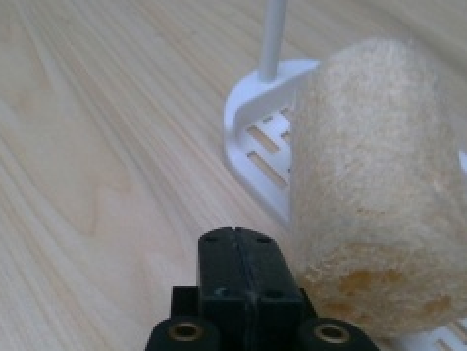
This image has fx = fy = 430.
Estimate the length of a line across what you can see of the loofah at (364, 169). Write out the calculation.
Physical size: about 8.8 cm
Opposite edges: (337, 53), (404, 334)
Apparent size = sqrt((404 - 337)^2 + (334 - 53)^2) = 289 px
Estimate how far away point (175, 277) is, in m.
0.151
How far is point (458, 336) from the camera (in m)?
0.135
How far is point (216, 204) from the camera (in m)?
0.166
